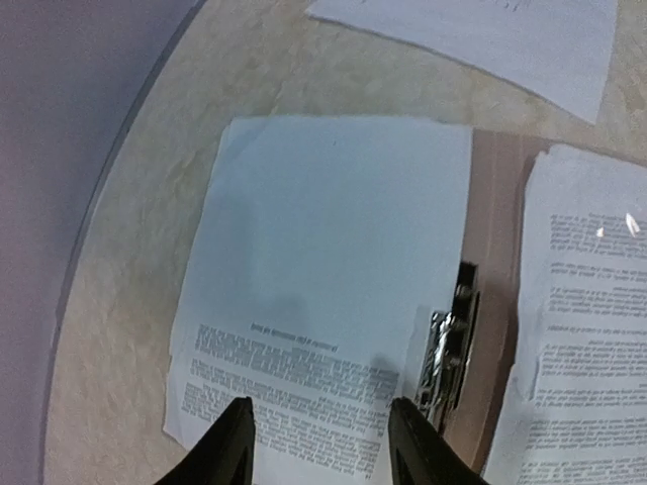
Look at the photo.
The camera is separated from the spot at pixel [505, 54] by 24.4 centimetres.
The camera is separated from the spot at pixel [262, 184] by 27.9 centimetres.
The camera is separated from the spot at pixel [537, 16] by 24.2 centimetres.
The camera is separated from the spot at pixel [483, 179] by 22.9 centimetres.
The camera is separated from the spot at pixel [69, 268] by 34.8 centimetres.
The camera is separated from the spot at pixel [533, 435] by 17.2 centimetres.
